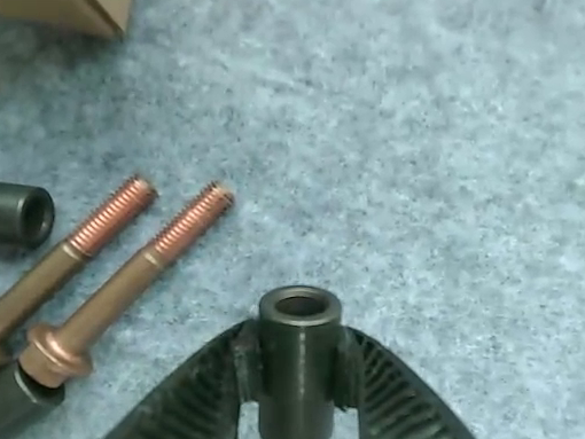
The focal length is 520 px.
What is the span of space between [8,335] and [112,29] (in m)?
0.096

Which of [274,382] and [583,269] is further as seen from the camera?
[583,269]

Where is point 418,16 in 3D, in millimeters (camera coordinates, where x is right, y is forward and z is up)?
(39, 160, 63)

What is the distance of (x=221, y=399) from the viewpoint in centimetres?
9.8

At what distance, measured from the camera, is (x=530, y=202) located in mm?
154

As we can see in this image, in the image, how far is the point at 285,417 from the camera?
116 mm

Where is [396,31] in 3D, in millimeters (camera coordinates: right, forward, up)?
(32, 160, 58)

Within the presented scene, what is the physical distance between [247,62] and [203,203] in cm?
4.6

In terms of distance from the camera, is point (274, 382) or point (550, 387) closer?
point (274, 382)

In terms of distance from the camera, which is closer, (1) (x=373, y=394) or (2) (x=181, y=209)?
(1) (x=373, y=394)

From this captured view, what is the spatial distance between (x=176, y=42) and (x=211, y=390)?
110 mm

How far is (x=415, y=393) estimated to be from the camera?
9.7 cm

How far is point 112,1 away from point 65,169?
0.052 m

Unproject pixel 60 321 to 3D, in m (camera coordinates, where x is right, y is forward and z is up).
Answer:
(-0.070, 0.161, -0.031)

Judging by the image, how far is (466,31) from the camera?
6.26 inches

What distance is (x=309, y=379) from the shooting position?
114mm

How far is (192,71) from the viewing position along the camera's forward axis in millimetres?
164

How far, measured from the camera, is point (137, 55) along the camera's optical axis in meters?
0.165

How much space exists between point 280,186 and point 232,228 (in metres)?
0.020

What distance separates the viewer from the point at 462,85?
15.8 cm

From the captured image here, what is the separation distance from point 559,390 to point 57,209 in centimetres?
16.2
